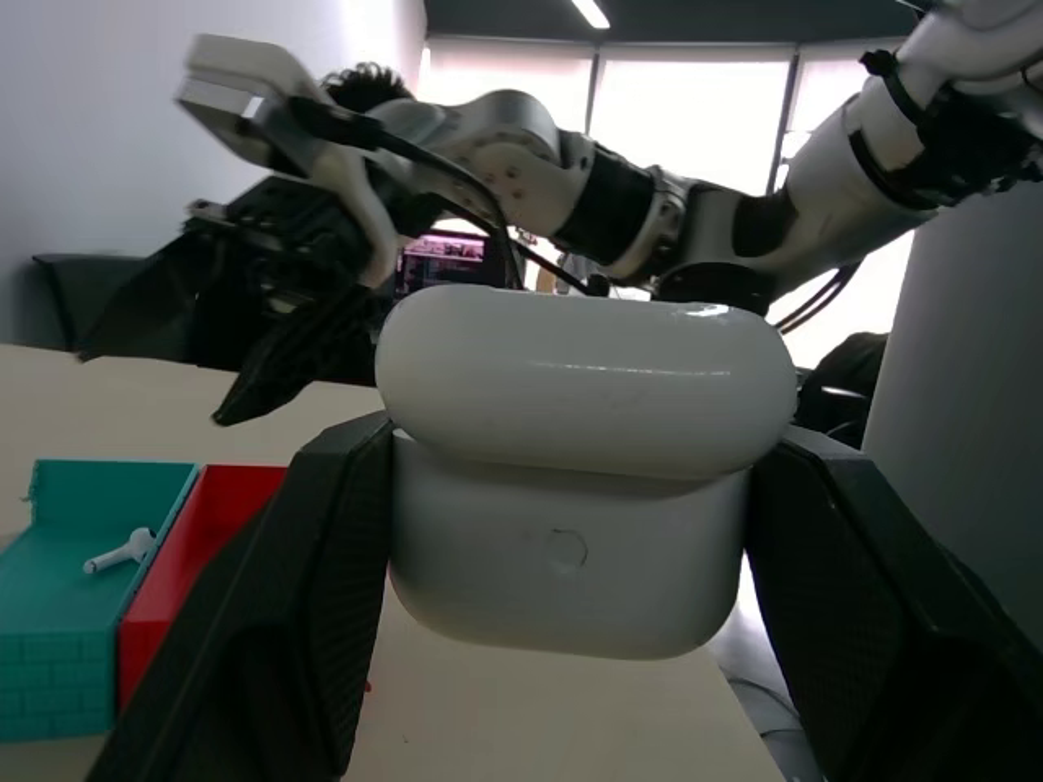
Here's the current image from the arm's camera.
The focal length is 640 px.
How wide should I open the fingers to get around the case at (577, 479)? A rough figure will do.

Roughly 5 centimetres.

